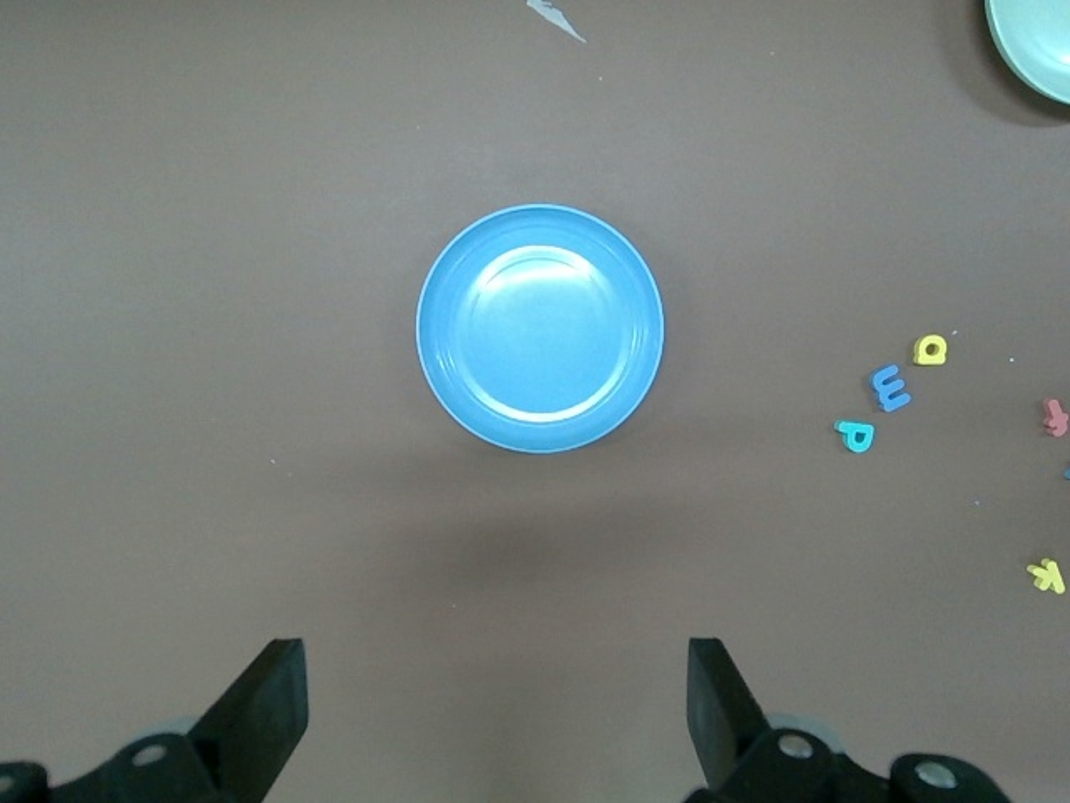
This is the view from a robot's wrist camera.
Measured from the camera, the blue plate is 534 millimeters away.
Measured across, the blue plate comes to 199 millimeters.
